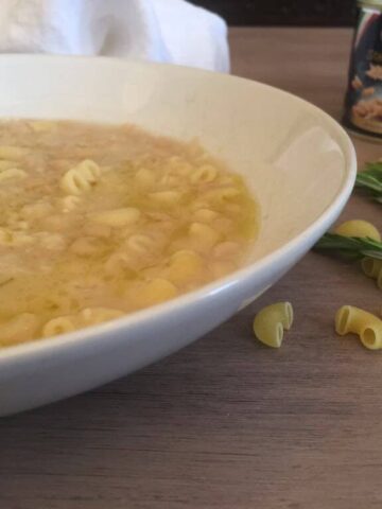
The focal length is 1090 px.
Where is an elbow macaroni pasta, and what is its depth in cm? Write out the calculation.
Pixel: (273, 323)
Opposite edges: (262, 341), (285, 302)
Size in the image = √((285 - 262)² + (341 - 302)²) = 45 px
True size ≈ 1.6 cm
Distance = focal length × true size / size in the image = 1090 × 1.6 / 45 = 38.8 cm
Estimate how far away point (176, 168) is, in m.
0.46
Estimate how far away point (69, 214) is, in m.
0.41
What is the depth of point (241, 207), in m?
0.42
